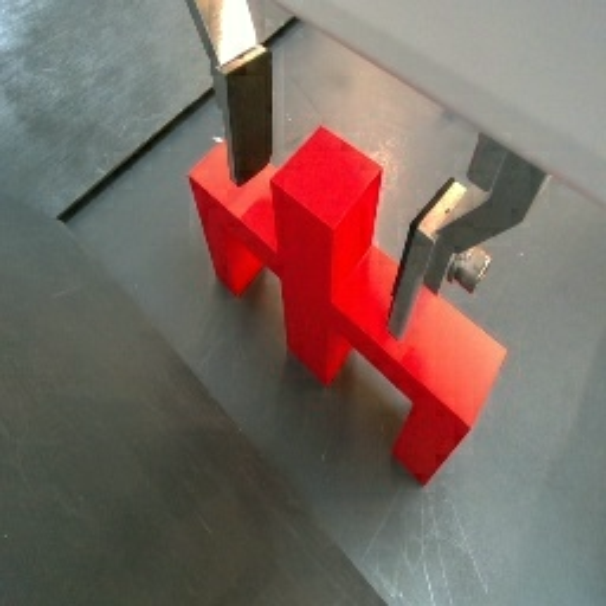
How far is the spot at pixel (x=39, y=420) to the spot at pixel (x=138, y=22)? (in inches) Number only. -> 10.0
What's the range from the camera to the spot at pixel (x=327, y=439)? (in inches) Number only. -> 7.8
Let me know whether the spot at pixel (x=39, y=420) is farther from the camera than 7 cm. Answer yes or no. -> Yes
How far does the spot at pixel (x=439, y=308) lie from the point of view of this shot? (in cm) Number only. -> 15.0
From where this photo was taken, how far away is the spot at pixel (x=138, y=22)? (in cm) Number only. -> 28.9
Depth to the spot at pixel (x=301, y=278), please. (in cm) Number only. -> 16.0
